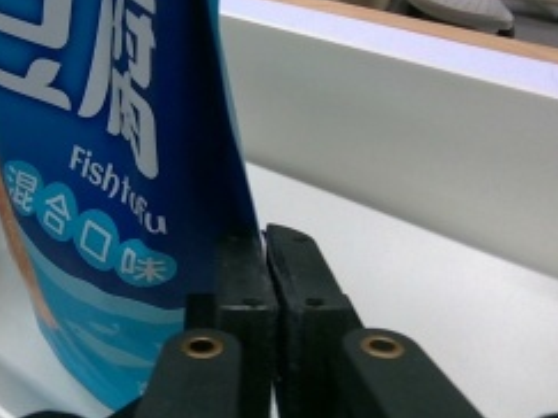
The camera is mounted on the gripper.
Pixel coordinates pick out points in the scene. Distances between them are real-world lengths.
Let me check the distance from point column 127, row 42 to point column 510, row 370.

0.199 metres

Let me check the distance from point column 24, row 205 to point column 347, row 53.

0.171 metres

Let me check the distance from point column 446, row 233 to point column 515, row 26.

1.821 metres

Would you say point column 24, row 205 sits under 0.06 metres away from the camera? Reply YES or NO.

NO

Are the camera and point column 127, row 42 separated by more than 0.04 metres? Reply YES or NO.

YES

